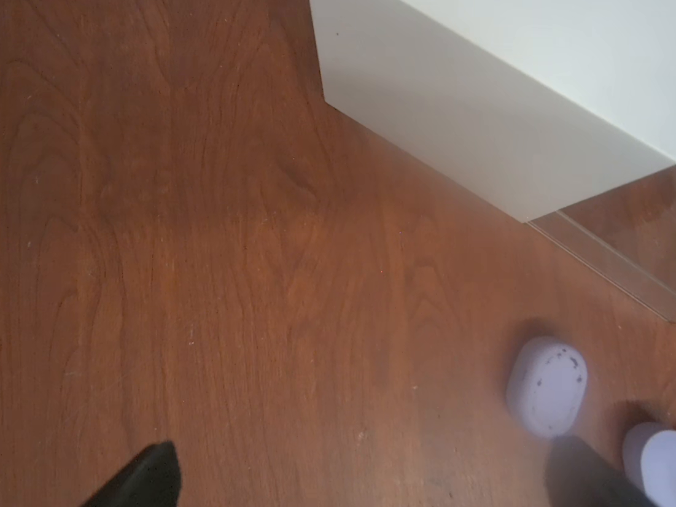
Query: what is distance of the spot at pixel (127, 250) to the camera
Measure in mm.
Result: Approximately 299 millimeters.
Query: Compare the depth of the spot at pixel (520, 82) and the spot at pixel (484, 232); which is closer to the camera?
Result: The spot at pixel (520, 82).
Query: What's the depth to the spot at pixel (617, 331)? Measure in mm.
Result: Approximately 282 millimeters.
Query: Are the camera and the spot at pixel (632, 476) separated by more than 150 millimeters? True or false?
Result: True.
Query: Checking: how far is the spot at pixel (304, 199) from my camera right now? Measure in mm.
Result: Approximately 295 millimeters.
